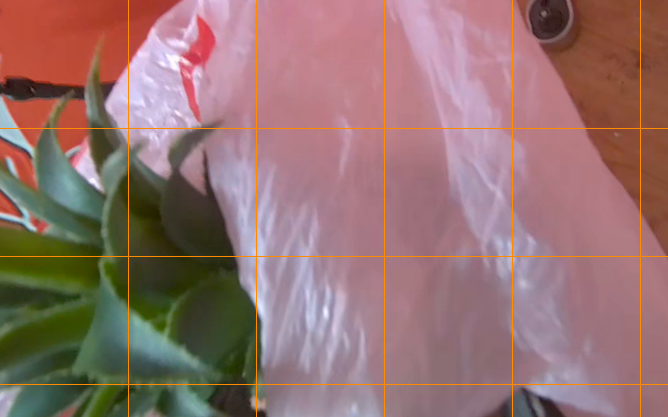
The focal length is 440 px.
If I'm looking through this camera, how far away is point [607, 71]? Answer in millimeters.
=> 215 mm
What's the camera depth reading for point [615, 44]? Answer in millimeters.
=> 212 mm
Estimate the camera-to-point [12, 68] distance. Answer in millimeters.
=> 457 mm
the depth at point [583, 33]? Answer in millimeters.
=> 226 mm
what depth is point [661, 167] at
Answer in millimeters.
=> 193 mm
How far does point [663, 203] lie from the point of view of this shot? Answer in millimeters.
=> 192 mm
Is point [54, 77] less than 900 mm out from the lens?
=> yes
